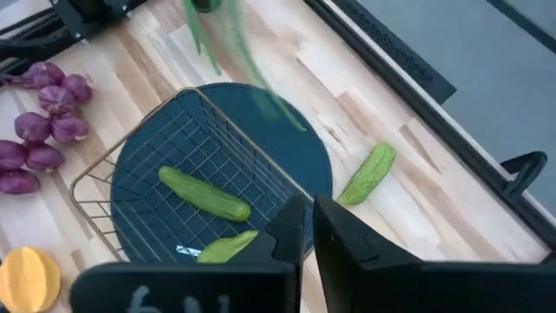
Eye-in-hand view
shift to point the jaws at the basket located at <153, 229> - 8.8 in to the left, 8.7 in down
shift to point the jaws at the long green cucumber located at <224, 248> - 3.7 in to the left, 8.4 in down
the basket distance to camera - 18.4 in
